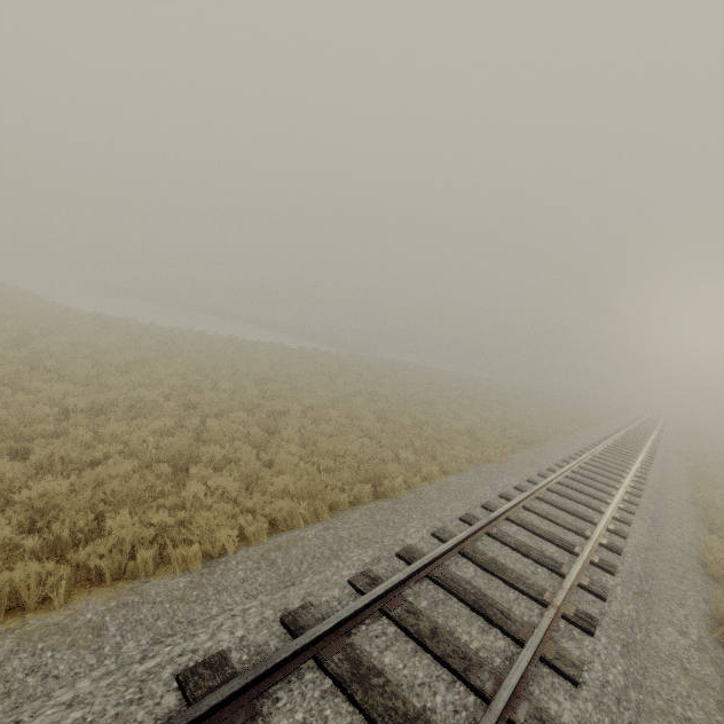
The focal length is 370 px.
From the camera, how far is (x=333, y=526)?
246 inches

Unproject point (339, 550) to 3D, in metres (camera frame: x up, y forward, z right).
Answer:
(-2.91, 5.63, -0.34)

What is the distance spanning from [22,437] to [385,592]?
758 cm

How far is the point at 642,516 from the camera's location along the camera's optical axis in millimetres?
9851

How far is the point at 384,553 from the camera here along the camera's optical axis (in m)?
5.56

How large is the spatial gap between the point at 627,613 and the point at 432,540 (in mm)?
2984

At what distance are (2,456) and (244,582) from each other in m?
5.66

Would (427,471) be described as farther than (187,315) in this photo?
No

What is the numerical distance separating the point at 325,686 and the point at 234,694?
34.6 inches

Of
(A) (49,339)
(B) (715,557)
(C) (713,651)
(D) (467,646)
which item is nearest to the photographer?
(D) (467,646)

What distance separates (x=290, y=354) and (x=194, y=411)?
54.4 ft

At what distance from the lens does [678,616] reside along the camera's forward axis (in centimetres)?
597

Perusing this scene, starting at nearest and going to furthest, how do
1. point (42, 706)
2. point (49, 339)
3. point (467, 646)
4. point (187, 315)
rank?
point (42, 706) < point (467, 646) < point (49, 339) < point (187, 315)

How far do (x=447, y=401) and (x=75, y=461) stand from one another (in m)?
19.9

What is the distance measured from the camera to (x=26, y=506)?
5.33 meters

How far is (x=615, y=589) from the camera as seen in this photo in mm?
6064

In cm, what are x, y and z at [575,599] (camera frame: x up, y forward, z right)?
(-359, 552, 322)

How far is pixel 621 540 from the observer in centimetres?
802

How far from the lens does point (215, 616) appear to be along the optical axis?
396 centimetres

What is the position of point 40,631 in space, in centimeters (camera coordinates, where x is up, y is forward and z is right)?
(-254, 342, -301)

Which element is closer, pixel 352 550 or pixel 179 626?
pixel 179 626

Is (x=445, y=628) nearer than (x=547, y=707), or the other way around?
(x=547, y=707)
